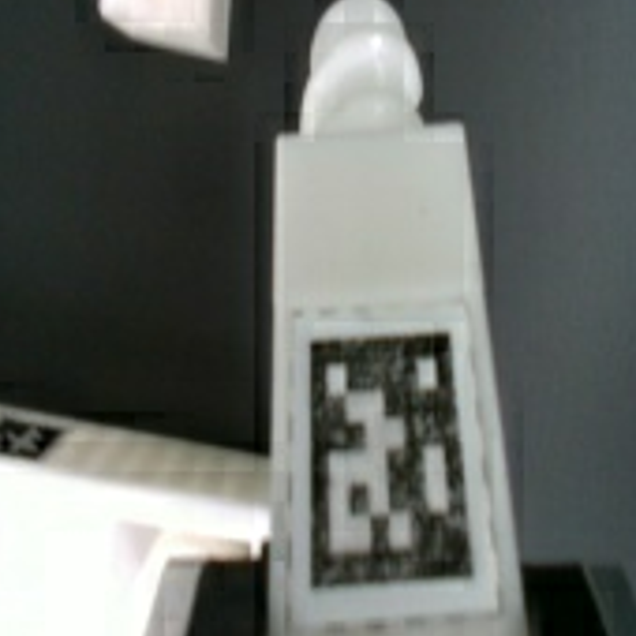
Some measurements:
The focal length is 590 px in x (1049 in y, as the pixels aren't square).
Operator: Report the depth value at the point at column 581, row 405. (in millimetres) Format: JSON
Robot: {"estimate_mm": 202}
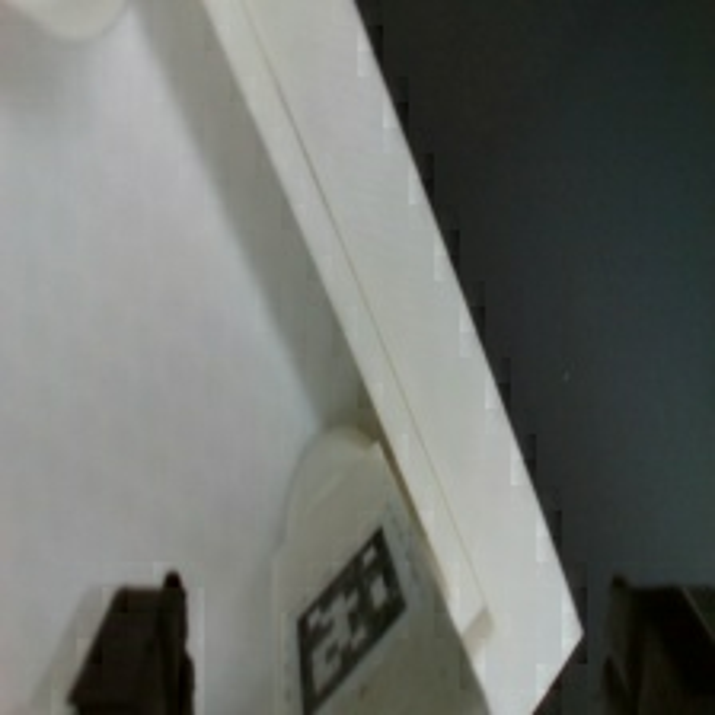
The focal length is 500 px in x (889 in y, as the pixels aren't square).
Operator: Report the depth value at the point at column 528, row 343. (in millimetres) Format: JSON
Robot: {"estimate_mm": 160}
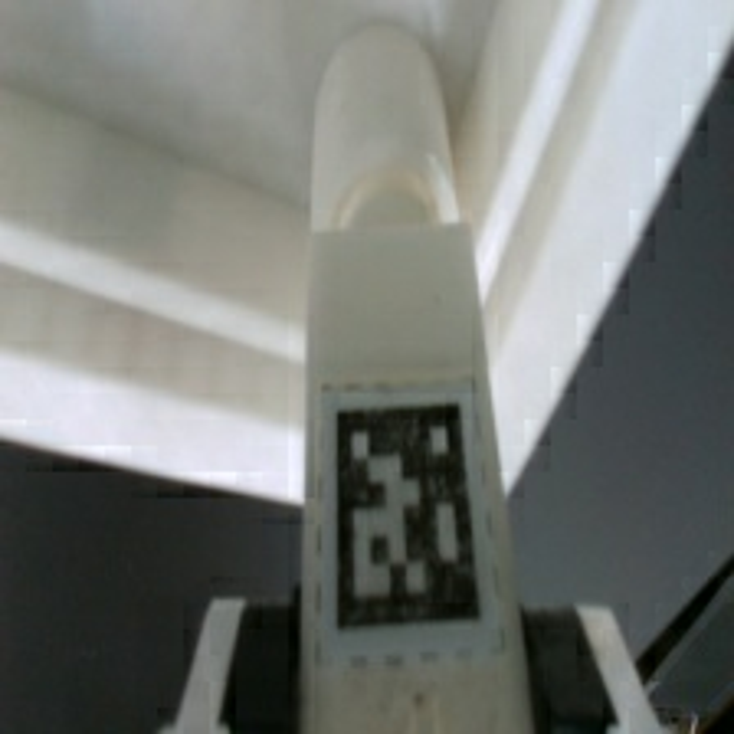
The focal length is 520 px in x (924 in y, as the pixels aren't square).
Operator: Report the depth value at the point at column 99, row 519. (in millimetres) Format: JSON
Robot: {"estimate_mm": 204}
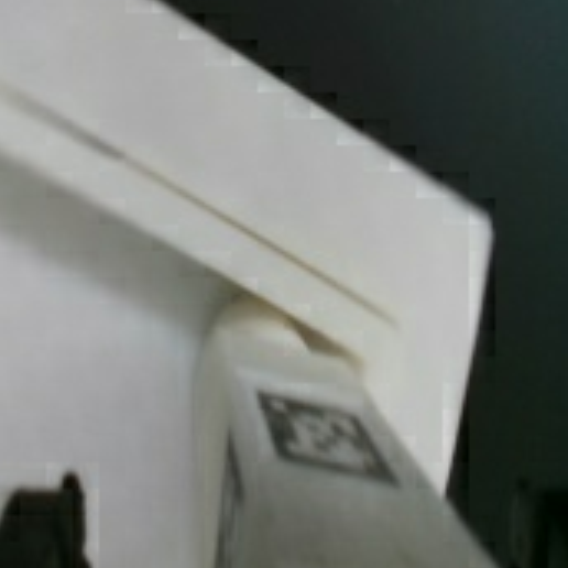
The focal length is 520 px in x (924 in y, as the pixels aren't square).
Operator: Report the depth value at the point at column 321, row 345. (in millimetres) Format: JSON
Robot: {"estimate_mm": 127}
